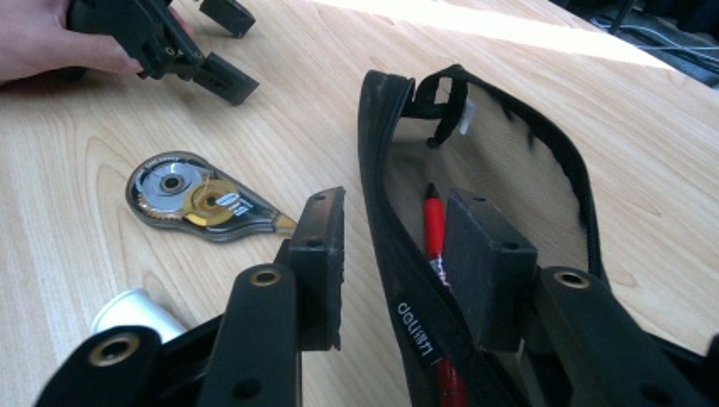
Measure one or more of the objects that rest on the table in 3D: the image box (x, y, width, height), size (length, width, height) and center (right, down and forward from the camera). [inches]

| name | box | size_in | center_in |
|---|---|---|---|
| correction tape dispenser | [125, 151, 172, 92] | [3.7, 1.8, 0.7] | [-3.4, 0.2, 8.2] |

